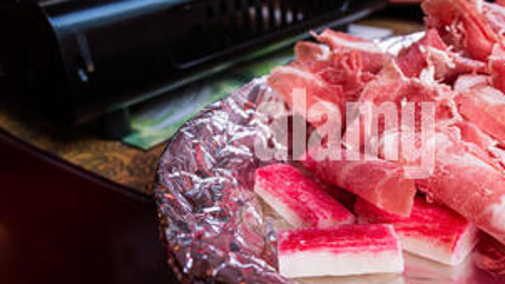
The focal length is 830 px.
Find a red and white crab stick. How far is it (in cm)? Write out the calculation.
Position in the image: (340, 251)
Edge pixels: (278, 253), (400, 248)
Apparent size = √((400 - 278)² + (253 - 248)²) = 122 px
Real size ≈ 4.7 cm
Depth = focal length × real size / apparent size = 830 × 4.7 / 122 = 32.0 cm
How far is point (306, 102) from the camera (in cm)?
39.5
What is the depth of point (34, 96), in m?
0.423
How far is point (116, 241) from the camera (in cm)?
37.8
